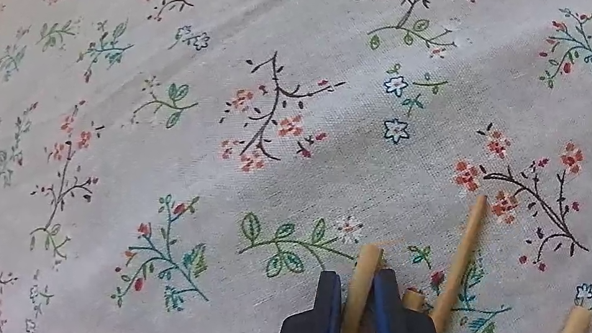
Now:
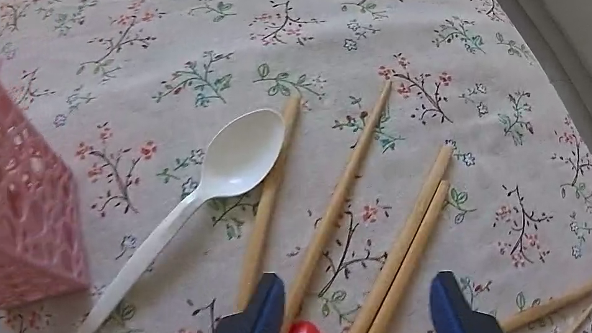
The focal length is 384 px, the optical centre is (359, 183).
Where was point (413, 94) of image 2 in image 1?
[521, 211]
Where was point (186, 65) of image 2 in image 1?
[139, 234]
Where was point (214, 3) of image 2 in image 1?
[164, 90]
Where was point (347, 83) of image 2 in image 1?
[402, 221]
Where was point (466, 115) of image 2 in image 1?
out of view
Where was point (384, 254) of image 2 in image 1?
out of view
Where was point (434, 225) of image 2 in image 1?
out of view
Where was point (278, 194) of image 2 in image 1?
out of view
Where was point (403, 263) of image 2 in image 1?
out of view
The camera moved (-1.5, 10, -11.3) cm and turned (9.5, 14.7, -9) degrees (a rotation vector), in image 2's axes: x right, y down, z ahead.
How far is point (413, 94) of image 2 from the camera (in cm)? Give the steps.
Same point in image 1: (521, 211)
Lens distortion: too large to triangulate
Estimated depth ≈ 25.3 cm
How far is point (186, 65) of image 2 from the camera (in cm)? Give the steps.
Same point in image 1: (139, 234)
Lens distortion: too large to triangulate
Estimated depth ≈ 22.1 cm
